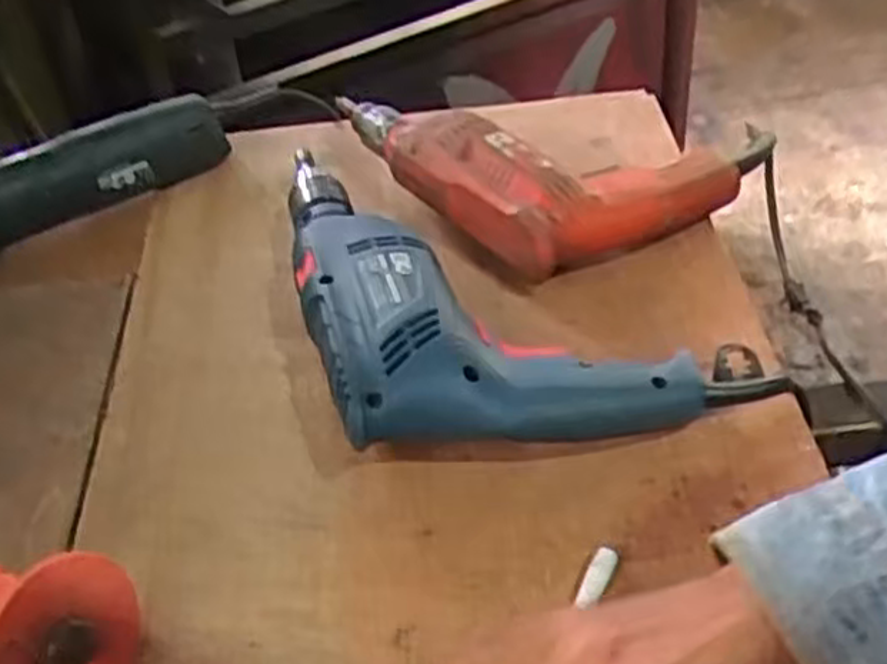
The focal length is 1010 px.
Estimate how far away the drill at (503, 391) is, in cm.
61.4
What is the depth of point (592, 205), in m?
0.68
